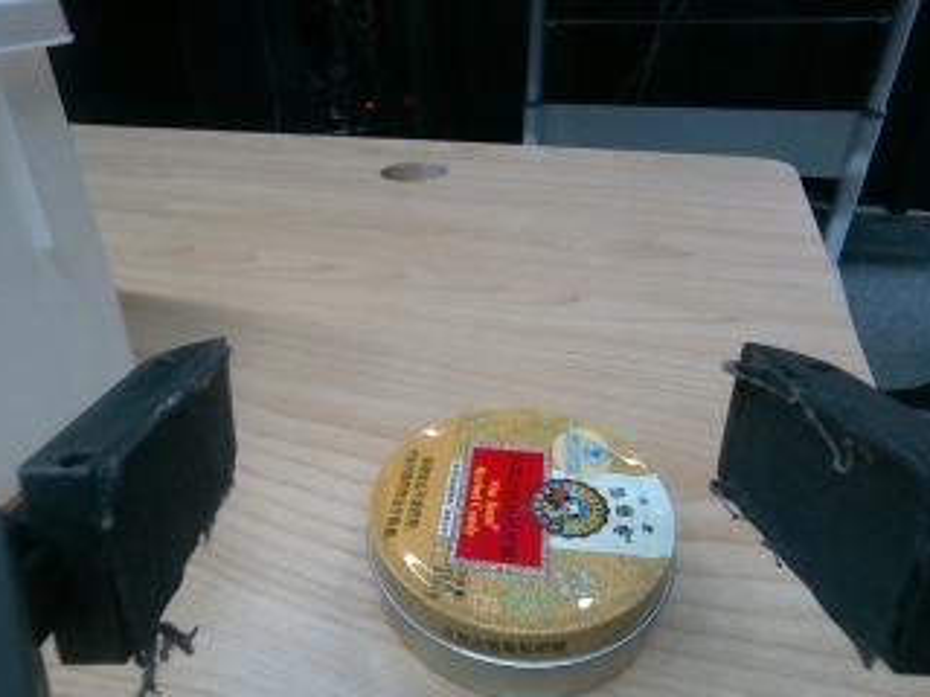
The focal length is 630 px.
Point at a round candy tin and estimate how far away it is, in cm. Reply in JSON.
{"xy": [524, 527], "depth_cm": 14.1}
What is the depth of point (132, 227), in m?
0.39
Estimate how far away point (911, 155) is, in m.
1.74
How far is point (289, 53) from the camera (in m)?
1.80
